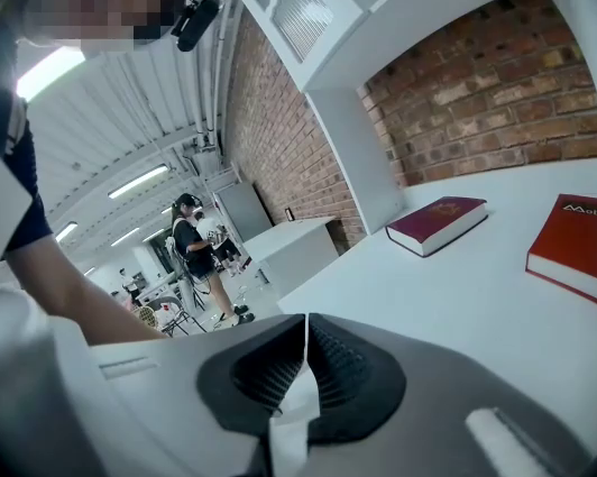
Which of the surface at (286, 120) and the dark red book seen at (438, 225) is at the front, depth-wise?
The dark red book seen at (438, 225).
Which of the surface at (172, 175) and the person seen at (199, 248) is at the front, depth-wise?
The person seen at (199, 248).
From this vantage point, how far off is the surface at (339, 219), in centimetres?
~112.4 cm.
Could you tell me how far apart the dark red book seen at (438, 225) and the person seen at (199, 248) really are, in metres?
~1.617 m.
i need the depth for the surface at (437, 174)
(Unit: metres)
~0.473 m.
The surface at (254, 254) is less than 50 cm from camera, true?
No.
